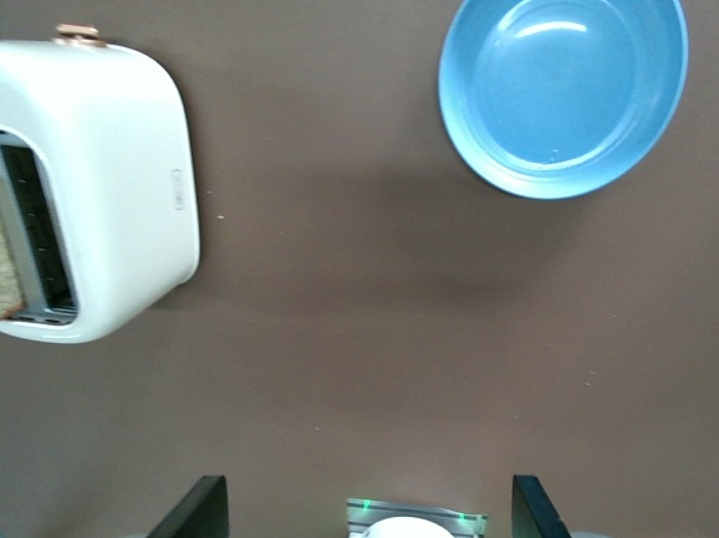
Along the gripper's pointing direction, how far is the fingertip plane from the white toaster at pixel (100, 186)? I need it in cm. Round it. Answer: Estimated 20 cm.
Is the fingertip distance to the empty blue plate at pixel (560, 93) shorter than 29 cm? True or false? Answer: False
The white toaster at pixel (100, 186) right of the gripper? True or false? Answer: False
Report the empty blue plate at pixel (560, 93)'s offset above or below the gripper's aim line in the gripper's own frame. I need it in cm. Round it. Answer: Move the gripper 22 cm up.
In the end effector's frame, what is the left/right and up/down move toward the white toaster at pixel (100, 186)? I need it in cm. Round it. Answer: It's 21 cm left and 13 cm up in the gripper's frame.
